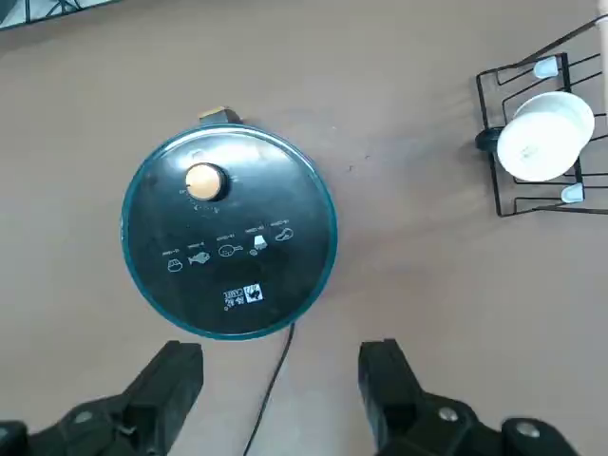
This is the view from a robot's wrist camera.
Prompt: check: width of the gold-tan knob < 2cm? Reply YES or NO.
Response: NO.

